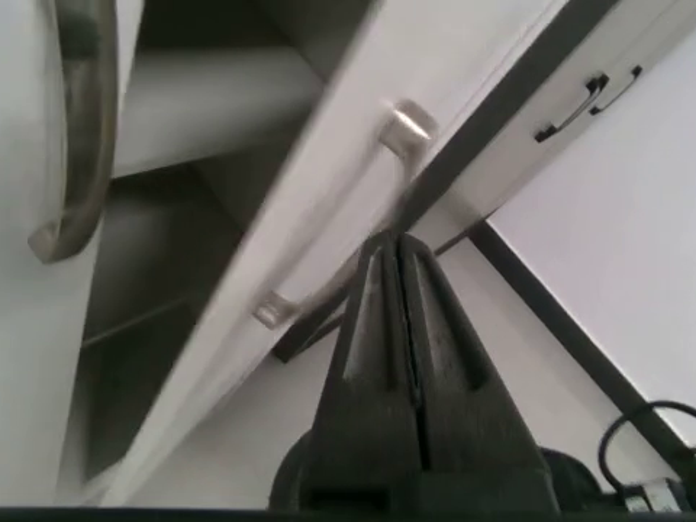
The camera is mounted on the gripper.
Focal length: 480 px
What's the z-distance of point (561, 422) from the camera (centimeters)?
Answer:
Maybe 109.2 centimeters.
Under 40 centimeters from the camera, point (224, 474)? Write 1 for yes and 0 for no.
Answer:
0
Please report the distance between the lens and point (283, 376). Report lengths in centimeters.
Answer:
Somewhere near 84.7 centimeters.
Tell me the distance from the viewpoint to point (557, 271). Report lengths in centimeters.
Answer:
Around 119.7 centimeters.
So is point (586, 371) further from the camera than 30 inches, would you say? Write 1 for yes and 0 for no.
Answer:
1
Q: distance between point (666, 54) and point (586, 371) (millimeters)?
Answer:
Roughly 784 millimeters in a straight line.
